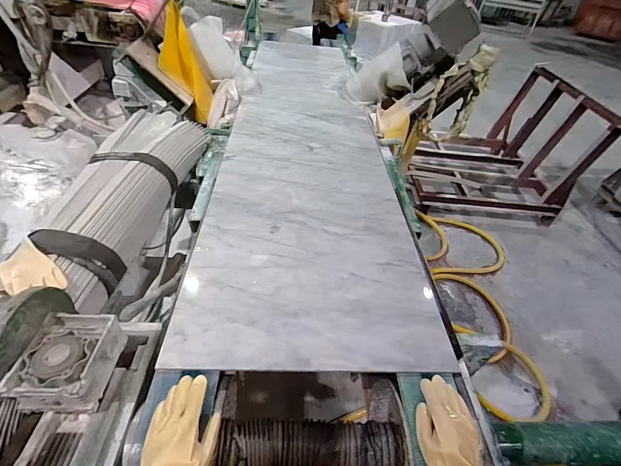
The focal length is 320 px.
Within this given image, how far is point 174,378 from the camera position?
58.8cm

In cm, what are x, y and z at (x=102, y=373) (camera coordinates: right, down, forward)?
(-37.5, 25.3, 57.2)

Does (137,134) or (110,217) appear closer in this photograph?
(110,217)

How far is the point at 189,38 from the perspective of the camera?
4.260ft

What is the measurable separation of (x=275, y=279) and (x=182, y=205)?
2.217 ft

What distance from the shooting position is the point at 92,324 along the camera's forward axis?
23.94 inches

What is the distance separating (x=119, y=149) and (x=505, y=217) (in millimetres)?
2525

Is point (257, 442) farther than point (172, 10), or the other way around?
point (172, 10)

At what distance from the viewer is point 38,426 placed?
0.560 meters

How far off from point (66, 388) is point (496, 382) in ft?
5.143

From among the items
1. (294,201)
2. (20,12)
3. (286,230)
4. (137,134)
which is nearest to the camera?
(286,230)

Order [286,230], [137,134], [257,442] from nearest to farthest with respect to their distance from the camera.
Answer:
[257,442] → [286,230] → [137,134]

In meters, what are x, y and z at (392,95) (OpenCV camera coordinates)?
(0.412, -0.687, 1.592)

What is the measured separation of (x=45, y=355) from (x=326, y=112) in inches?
51.60

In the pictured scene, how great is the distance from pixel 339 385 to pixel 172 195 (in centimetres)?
100.1

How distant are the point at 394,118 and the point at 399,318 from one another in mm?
1050

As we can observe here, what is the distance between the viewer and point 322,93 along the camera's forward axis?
62.26 inches

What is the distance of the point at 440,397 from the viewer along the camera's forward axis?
1.942 ft

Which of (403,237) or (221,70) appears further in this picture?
(221,70)

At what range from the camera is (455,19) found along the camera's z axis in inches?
44.25

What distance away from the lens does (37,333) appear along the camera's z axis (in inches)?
22.13

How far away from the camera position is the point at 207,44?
4.449ft

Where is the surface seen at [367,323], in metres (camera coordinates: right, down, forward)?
(0.125, 0.200, 0.701)
